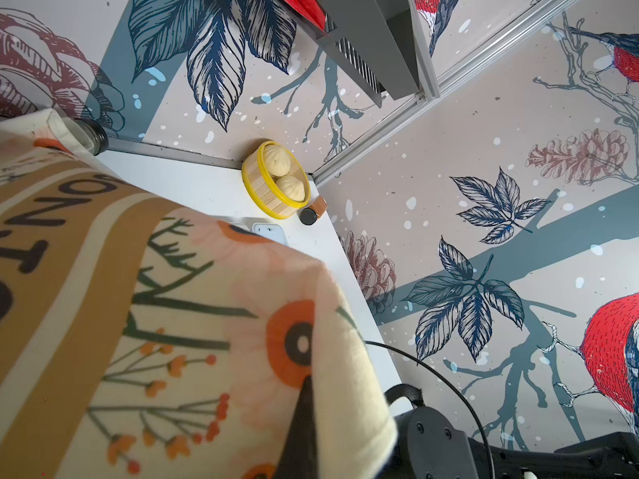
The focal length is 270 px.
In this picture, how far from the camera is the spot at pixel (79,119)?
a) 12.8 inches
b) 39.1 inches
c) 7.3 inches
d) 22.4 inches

a

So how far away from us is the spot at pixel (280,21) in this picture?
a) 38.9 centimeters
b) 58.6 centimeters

a

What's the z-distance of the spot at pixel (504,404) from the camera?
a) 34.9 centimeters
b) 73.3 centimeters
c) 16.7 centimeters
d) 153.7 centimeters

b

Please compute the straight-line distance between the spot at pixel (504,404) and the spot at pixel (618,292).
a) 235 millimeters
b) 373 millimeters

b

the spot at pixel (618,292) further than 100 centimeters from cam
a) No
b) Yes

a

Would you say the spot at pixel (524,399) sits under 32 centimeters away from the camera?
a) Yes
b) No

b

